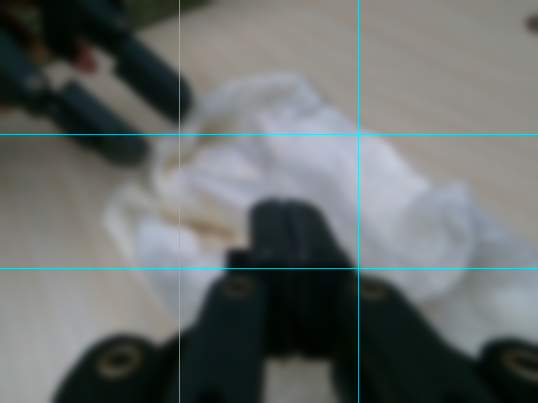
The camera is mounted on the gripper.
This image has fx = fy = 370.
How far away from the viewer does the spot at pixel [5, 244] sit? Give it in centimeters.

Approximately 19.5cm.

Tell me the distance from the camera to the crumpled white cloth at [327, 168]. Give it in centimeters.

Approximately 21.6cm.

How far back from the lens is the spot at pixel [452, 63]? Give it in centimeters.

Approximately 28.0cm.

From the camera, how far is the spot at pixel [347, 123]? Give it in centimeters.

Approximately 23.6cm.

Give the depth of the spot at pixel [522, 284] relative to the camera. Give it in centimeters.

Approximately 14.8cm.

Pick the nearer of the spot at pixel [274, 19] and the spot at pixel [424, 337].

The spot at pixel [424, 337].

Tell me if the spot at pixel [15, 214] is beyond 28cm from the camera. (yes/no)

No.

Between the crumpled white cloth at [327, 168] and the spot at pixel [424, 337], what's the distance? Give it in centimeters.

Approximately 16.1cm.

